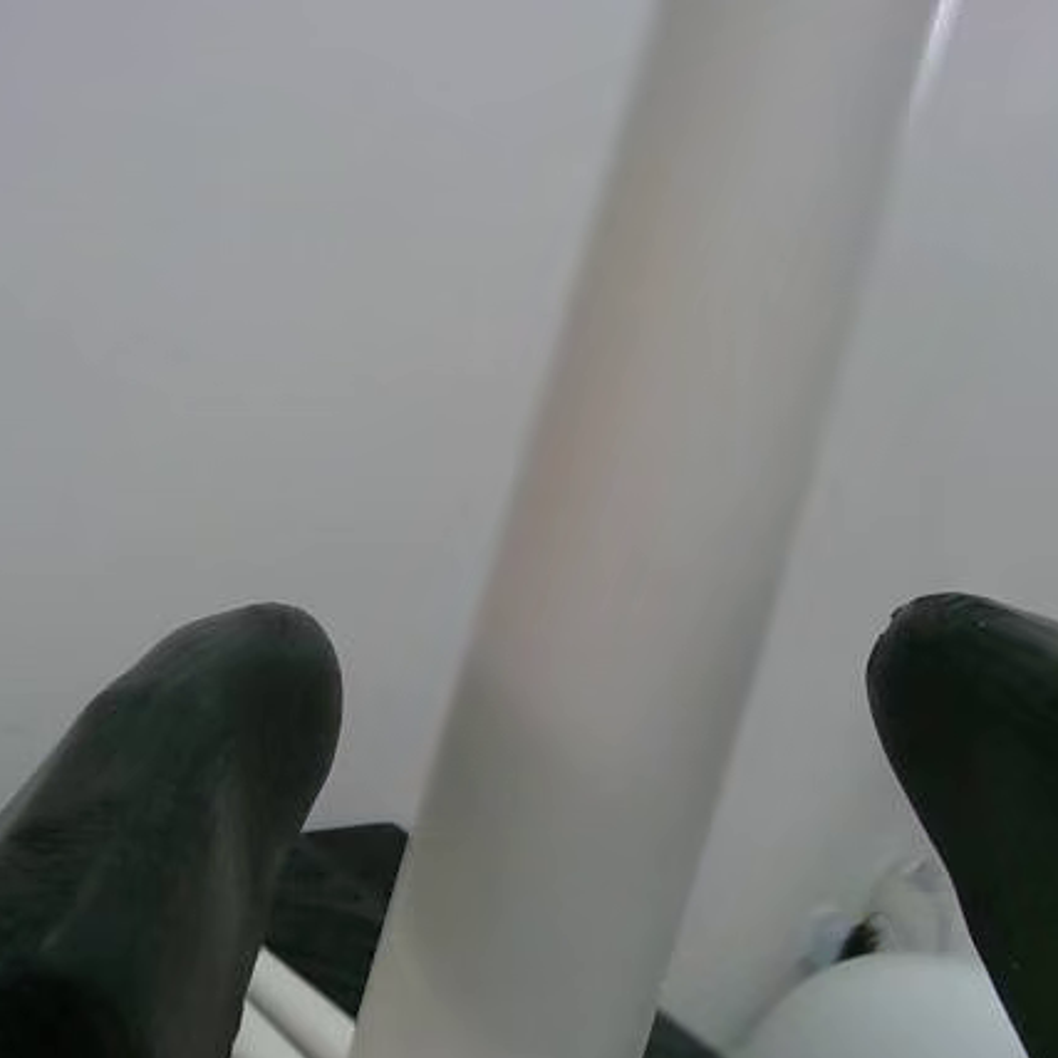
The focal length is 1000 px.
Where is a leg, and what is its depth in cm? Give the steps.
Pixel: (588, 620)
Endpoints: (497, 557), (761, 634)
Size in pixels = √((761 - 497)² + (634 - 557)²) = 275 px
True size ≈ 2.9 cm
Distance from the camera = focal length · true size / size in pixels = 1000 · 2.9 / 275 = 10.5 cm
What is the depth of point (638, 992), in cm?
10.4
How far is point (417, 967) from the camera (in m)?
0.10
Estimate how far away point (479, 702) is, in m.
0.10
